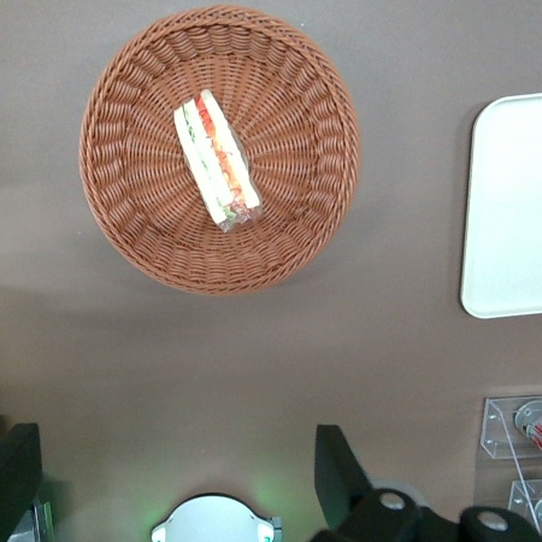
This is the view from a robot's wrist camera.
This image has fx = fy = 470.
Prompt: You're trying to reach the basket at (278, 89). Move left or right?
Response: right

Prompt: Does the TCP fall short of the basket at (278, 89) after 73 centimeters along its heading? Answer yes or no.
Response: No.

